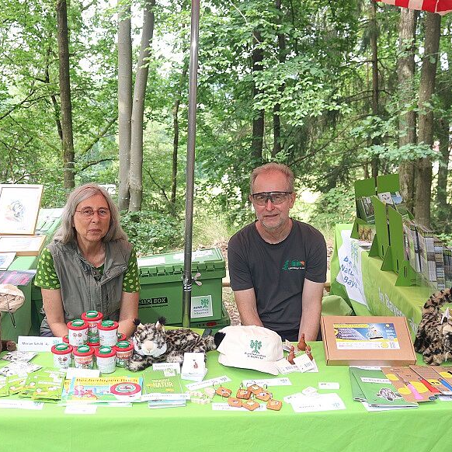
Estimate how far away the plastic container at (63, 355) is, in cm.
176.2
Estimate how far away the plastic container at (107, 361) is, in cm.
174.0
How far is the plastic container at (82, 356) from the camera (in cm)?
174.6
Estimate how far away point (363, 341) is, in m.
1.872
